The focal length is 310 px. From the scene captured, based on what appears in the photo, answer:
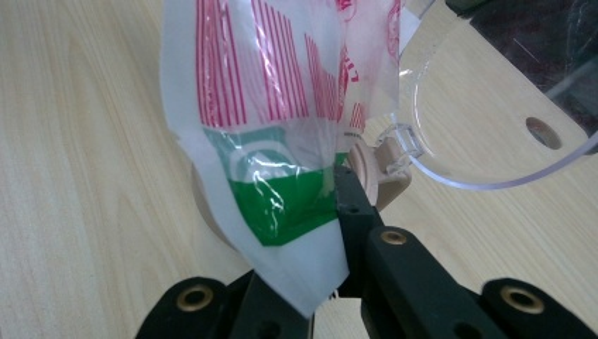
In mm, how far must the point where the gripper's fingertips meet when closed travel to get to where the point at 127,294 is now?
131

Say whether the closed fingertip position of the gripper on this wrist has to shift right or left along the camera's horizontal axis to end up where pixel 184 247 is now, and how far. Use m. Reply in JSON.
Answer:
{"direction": "left", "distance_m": 0.079}

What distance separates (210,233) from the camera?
0.645 feet

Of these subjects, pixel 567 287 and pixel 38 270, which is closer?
pixel 38 270

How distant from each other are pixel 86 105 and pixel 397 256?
239 mm

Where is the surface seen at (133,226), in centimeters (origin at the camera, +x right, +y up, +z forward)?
(-10.0, -3.5, 18.5)

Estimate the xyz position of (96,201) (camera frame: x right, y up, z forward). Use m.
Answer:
(-0.123, -0.020, 0.186)

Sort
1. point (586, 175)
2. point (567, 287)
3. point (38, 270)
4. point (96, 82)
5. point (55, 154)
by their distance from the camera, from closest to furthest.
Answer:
1. point (38, 270)
2. point (55, 154)
3. point (96, 82)
4. point (567, 287)
5. point (586, 175)

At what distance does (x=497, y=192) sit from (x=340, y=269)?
287 millimetres

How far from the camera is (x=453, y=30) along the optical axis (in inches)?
5.13

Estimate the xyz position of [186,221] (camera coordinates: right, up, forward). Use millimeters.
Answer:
(-71, -33, 196)

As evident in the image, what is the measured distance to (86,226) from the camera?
0.582 ft

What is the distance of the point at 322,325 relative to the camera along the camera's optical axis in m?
0.186

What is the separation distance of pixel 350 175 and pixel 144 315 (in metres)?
0.136

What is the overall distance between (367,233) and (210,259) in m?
0.136

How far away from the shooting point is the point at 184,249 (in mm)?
187

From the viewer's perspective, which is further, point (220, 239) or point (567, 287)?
point (567, 287)

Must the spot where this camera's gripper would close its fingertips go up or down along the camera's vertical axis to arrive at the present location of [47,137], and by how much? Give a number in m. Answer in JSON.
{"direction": "up", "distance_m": 0.027}

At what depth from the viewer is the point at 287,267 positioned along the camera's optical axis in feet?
0.212

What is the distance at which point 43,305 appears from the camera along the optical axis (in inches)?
6.04

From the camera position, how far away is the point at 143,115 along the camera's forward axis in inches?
8.93

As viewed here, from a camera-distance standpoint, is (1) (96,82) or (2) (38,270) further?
(1) (96,82)

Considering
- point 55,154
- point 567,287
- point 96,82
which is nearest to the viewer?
point 55,154

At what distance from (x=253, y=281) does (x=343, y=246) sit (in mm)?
26

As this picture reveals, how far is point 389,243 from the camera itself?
0.071 meters

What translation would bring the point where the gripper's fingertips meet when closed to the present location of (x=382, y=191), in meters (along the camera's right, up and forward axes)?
(0.038, -0.006, 0.057)

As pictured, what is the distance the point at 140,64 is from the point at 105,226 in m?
0.141
